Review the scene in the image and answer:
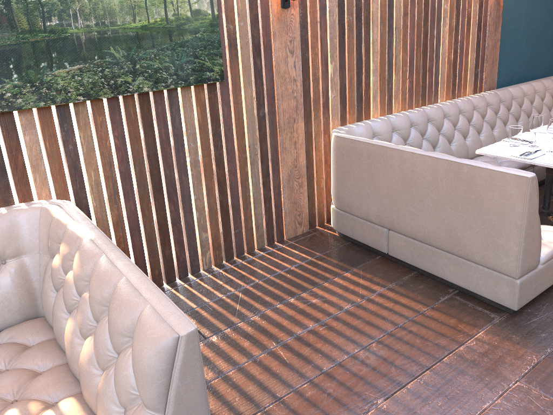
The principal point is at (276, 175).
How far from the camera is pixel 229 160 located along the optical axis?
11.3 feet

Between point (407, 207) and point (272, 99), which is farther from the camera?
point (272, 99)

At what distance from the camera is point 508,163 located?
4.45m

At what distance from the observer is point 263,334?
2757 mm

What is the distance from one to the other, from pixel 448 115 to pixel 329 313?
251 cm

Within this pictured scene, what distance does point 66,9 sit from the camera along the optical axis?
2551mm

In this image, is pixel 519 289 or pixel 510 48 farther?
pixel 510 48

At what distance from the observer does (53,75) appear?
2.58 meters

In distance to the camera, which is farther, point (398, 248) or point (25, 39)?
point (398, 248)

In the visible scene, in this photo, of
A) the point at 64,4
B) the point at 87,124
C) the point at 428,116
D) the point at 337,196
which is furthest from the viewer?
the point at 428,116

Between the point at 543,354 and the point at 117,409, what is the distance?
6.82 ft

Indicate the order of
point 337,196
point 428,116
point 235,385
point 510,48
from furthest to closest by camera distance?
point 510,48 → point 428,116 → point 337,196 → point 235,385

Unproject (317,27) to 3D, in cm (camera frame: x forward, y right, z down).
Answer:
(365, 31, -113)

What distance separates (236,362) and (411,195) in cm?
153

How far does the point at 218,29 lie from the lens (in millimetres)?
3097

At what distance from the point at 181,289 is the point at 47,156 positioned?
4.06ft

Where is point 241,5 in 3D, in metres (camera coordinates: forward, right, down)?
(3.23, -0.24, -1.15)

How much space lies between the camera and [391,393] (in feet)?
7.43

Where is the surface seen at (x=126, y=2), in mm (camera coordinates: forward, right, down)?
(2722, -857, -981)

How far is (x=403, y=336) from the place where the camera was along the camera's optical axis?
2654 mm

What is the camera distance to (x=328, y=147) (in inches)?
157

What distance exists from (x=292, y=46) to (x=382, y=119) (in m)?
1.06

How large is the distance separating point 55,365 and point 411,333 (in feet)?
6.02
